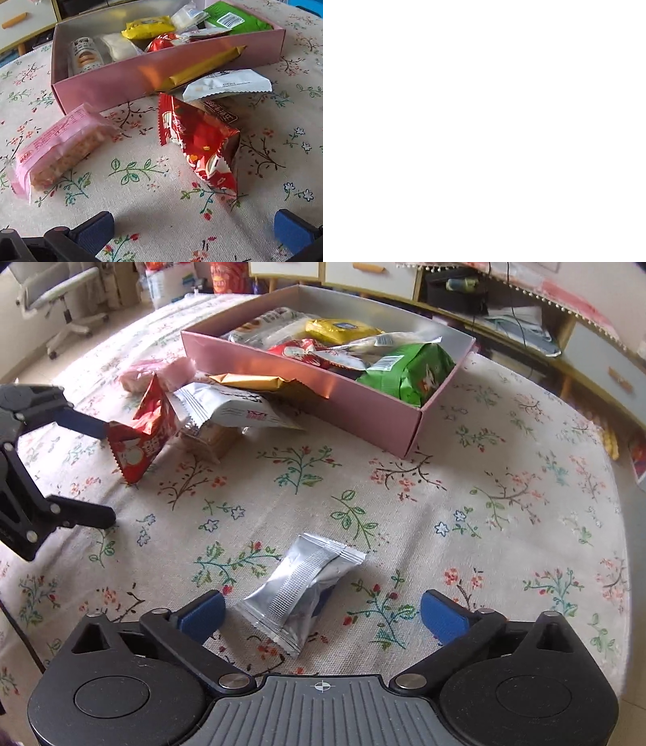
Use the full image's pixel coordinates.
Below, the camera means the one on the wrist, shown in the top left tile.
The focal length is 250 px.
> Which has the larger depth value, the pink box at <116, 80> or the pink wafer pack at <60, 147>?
The pink box.
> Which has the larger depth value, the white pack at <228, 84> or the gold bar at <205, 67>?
The gold bar.
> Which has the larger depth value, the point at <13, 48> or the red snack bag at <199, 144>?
The point at <13, 48>.
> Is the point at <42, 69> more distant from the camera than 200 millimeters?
Yes.
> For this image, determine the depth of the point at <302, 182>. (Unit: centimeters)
About 15.3 centimeters.
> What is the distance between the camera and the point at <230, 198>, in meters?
About 0.151 meters.
